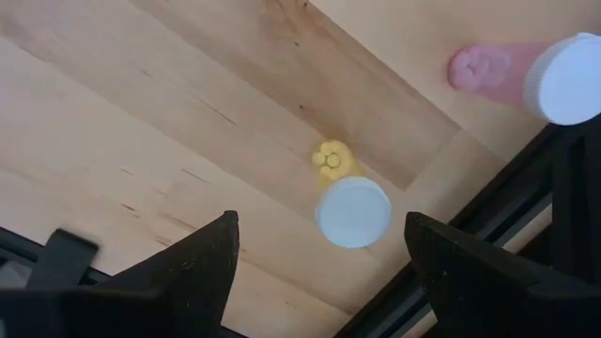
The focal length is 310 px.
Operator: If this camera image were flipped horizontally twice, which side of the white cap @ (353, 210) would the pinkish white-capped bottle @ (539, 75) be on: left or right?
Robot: Right
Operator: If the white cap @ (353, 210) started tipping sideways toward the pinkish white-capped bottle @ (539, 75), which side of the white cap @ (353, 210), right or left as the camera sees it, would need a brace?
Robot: Right
